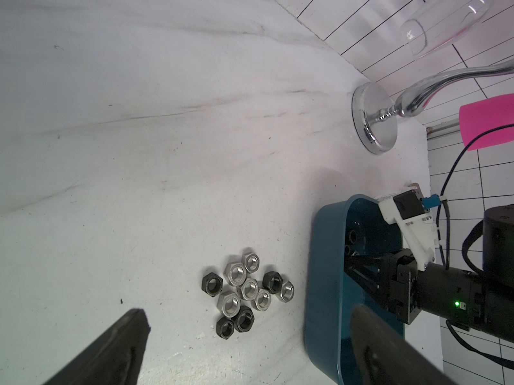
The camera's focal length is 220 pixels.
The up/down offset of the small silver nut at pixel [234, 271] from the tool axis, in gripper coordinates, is 11 centimetres down.
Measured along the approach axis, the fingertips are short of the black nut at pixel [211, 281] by 12 centimetres.
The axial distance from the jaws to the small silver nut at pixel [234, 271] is 13 centimetres.
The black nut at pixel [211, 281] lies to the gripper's left.
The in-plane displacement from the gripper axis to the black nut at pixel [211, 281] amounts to 3 centimetres left and 11 centimetres down.
